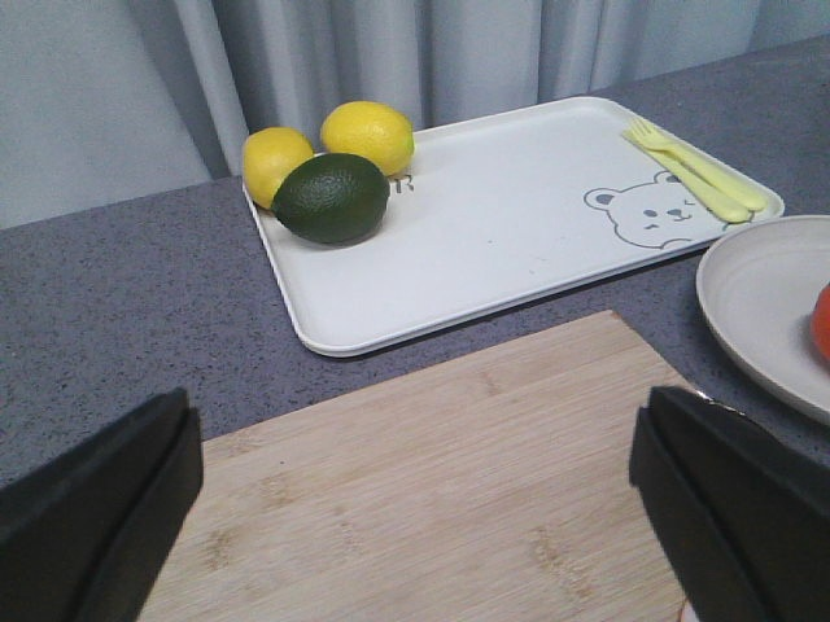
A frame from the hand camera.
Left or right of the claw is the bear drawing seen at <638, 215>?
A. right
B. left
A
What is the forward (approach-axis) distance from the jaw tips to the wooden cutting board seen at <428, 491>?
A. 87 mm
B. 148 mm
B
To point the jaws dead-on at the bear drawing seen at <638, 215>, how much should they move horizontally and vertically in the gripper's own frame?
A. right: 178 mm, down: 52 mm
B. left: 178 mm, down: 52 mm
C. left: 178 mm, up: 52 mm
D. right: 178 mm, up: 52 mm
A
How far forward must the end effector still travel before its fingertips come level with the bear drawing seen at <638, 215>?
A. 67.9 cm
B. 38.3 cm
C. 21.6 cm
B
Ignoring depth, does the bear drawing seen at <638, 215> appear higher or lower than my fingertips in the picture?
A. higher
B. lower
A
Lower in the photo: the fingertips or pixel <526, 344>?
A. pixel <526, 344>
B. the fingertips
B
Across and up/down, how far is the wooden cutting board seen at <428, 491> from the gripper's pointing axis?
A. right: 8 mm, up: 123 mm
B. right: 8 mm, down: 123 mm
B
